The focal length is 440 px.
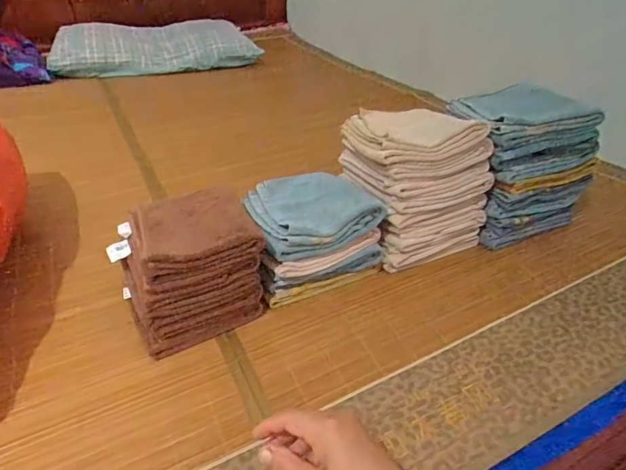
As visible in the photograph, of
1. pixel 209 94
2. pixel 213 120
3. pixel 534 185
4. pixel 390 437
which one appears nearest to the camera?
pixel 390 437

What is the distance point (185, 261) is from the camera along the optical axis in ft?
1.621

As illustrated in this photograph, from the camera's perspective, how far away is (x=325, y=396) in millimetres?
504

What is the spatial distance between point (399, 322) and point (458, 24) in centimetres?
91.7

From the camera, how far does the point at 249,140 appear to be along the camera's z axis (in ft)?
3.437

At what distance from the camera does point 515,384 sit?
0.497m

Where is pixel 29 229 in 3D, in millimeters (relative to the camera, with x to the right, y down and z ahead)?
(-476, -9, 746)

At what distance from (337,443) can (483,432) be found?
208 millimetres

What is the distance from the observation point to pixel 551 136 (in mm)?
615

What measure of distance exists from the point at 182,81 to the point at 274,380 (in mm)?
1299

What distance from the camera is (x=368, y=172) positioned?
2.157 feet

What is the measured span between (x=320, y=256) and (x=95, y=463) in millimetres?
331

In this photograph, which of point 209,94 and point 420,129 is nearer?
point 420,129

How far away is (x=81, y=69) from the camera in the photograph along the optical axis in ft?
4.691

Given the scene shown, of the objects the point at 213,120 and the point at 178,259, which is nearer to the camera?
the point at 178,259

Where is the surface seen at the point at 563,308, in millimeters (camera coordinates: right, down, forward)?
(325, 95, 576)

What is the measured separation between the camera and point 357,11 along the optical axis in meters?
1.581

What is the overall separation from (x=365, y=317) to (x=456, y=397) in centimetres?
14.0

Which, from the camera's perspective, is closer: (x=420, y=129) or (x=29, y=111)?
(x=420, y=129)

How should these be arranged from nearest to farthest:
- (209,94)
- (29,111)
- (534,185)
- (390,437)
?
(390,437), (534,185), (29,111), (209,94)

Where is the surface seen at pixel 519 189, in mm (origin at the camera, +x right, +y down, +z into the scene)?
(300, -66, 644)

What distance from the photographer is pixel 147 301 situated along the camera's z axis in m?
0.498

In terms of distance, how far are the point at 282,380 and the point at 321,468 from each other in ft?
0.579
